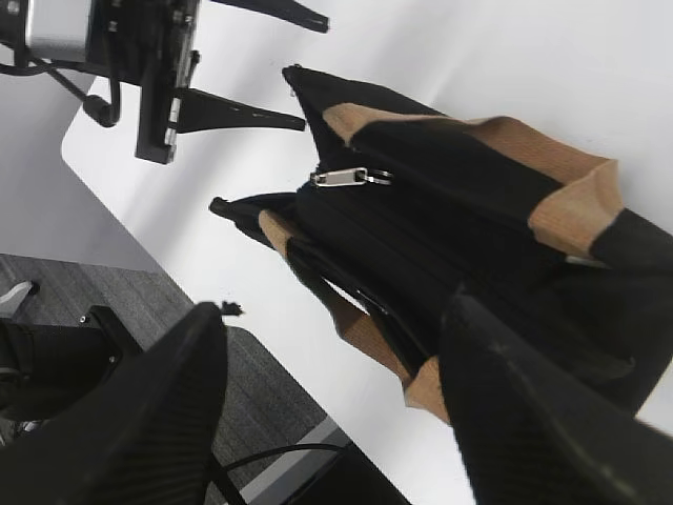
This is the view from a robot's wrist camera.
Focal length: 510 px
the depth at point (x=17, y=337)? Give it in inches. It's about 19.3 inches away.
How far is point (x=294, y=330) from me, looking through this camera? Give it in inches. I'd estimate 18.9 inches.
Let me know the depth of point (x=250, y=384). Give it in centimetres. Somewhere near 138.1 centimetres.
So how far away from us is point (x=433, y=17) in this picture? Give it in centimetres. I'd say 45.1 centimetres.
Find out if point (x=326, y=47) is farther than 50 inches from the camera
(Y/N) N.
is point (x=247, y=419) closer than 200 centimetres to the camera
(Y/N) Y.
